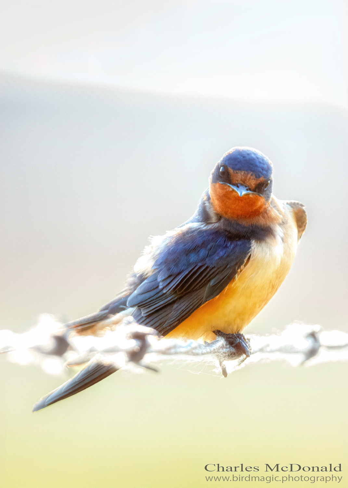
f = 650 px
Does the bird at pixel [206, 265] stretch wider than 7.1 cm? -> no
